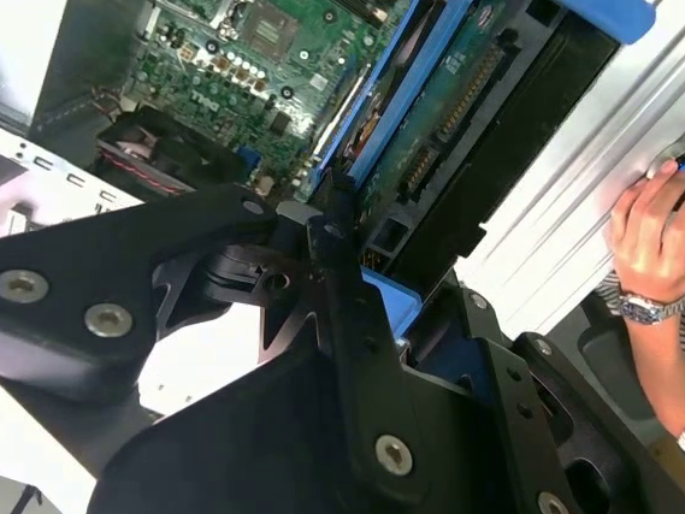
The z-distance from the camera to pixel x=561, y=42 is 10.2 centimetres.
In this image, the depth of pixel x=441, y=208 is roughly 12.3 centimetres.
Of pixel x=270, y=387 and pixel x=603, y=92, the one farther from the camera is pixel x=603, y=92.
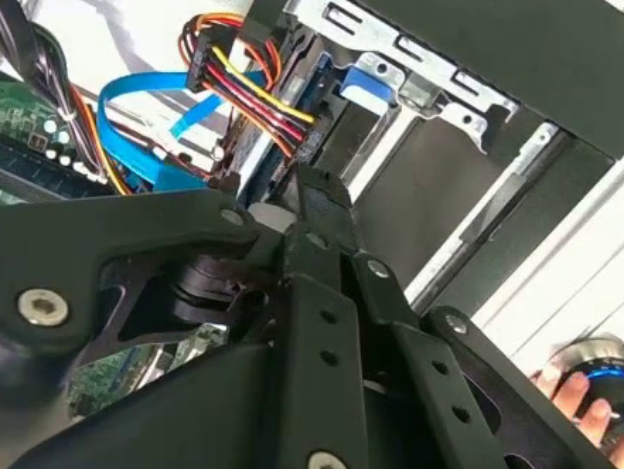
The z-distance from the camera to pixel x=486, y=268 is 21.3 centimetres.
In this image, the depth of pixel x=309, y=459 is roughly 6.6 centimetres.
